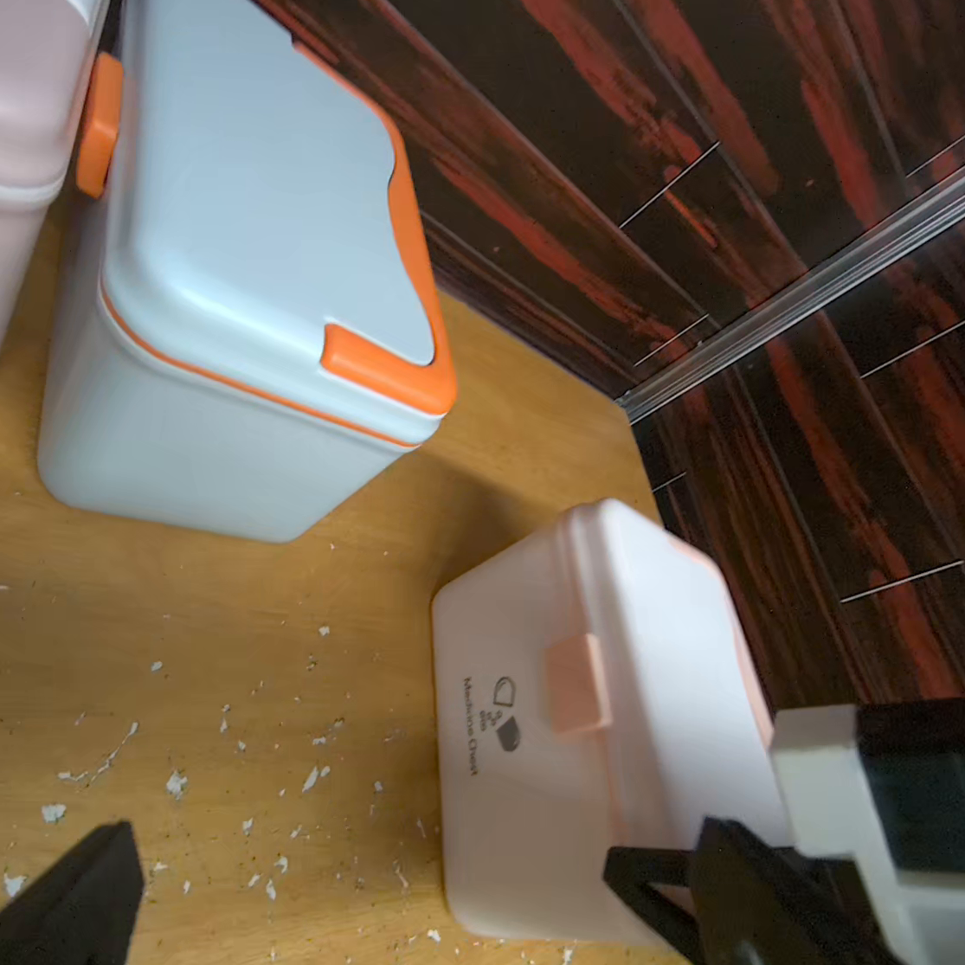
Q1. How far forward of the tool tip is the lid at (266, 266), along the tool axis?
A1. 176 mm or so.

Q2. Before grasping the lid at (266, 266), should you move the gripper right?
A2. No.

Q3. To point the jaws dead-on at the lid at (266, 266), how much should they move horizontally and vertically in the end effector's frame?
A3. It's 52 mm left and 70 mm up.

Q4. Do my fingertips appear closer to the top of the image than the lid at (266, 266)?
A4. No.

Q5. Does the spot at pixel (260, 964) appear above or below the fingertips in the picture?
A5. In the picture, the spot at pixel (260, 964) is below the fingertips.

